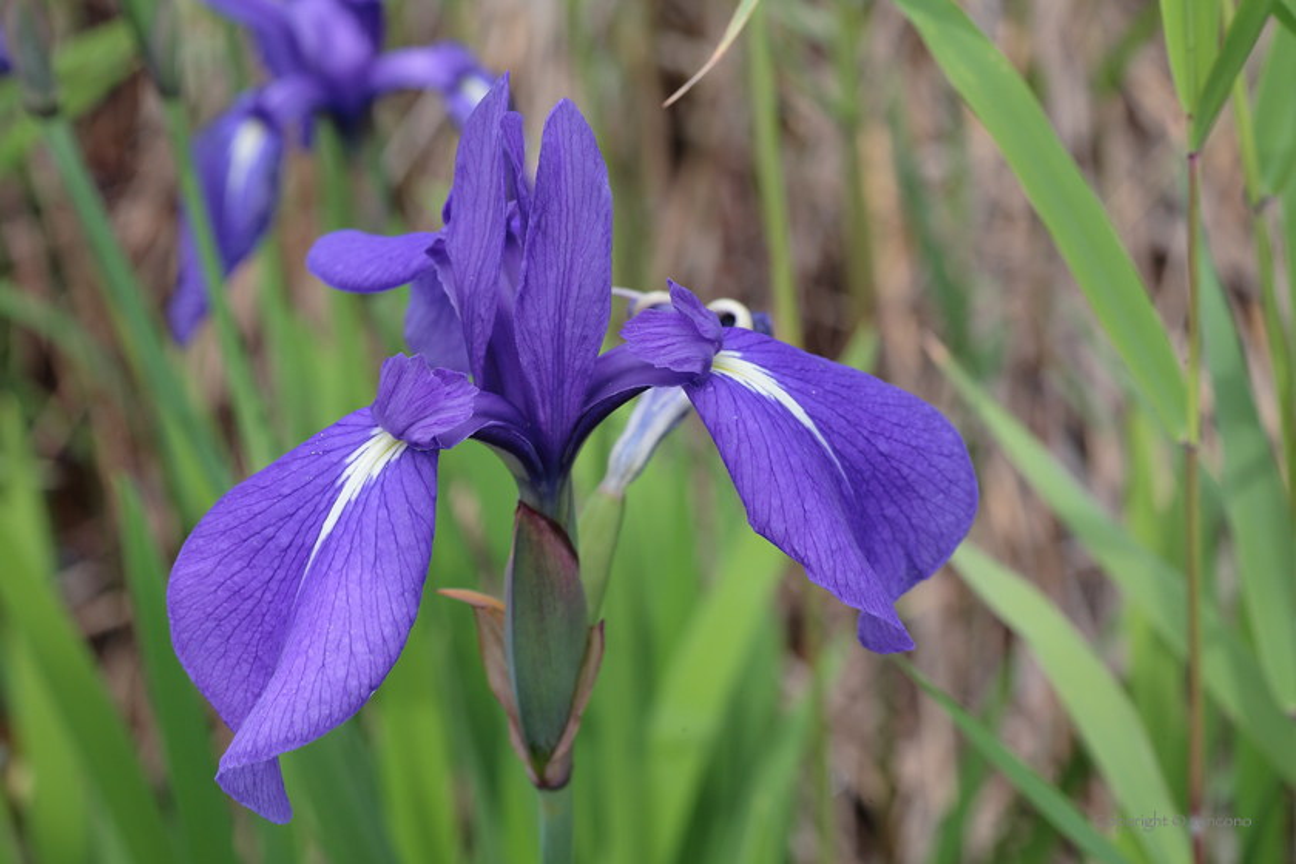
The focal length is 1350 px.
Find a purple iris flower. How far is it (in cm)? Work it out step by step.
Location: (533, 398)
Endpoints: (181, 559), (928, 405)
Apparent span = √((928 − 181)² + (559 − 405)²) = 763 px
Physical span ≈ 12.3 cm
Distance from the camera = focal length × physical span ÷ apparent span = 1350 × 12.3 ÷ 763 = 21.8 cm
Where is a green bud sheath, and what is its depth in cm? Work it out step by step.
Location: (545, 633)
Endpoints: (539, 513), (548, 784)
Apparent span = √((548 − 539)² + (784 − 513)²) = 271 px
Physical span ≈ 4.5 cm
Distance from the camera = focal length × physical span ÷ apparent span = 1350 × 4.5 ÷ 271 = 22.4 cm
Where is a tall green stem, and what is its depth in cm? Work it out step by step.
Location: (141, 337)
Endpoints: (51, 118), (209, 503)
Apparent span = √((209 − 51)² + (503 − 118)²) = 416 px
Physical span ≈ 9.8 cm
Distance from the camera = focal length × physical span ÷ apparent span = 1350 × 9.8 ÷ 416 = 31.8 cm
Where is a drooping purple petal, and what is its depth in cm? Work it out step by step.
Location: (310, 580)
Endpoints: (218, 779), (421, 363)
Apparent span = √((421 − 218)² + (779 − 363)²) = 463 px
Physical span ≈ 7.1 cm
Distance from the camera = focal length × physical span ÷ apparent span = 1350 × 7.1 ÷ 463 = 20.7 cm
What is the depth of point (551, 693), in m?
0.227
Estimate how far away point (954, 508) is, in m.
0.225
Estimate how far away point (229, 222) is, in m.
0.435
